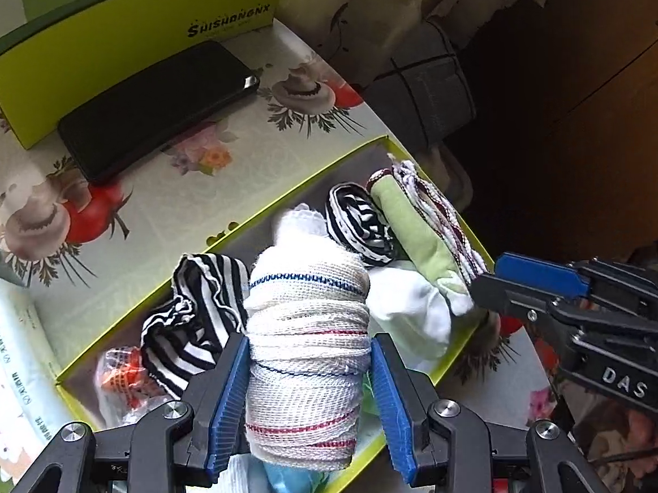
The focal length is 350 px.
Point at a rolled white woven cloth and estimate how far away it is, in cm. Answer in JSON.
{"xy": [306, 350], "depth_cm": 10.7}
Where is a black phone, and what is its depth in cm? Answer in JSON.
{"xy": [156, 107], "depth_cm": 23.5}
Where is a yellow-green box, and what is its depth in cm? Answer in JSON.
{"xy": [128, 28], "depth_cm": 19.1}
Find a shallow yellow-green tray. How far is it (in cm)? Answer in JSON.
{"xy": [271, 225], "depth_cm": 21.6}
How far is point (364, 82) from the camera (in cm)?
40.2
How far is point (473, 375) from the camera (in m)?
0.253
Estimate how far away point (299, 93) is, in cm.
28.8
